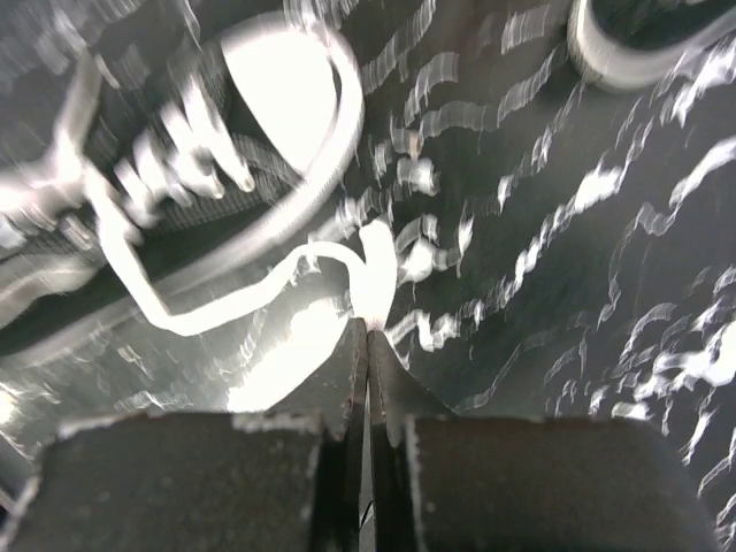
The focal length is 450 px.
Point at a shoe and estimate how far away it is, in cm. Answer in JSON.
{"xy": [627, 43], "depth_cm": 22.1}
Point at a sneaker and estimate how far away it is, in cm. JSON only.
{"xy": [159, 186], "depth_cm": 20.7}
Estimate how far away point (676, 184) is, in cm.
26.3
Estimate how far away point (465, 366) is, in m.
0.268
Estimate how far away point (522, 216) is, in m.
0.264
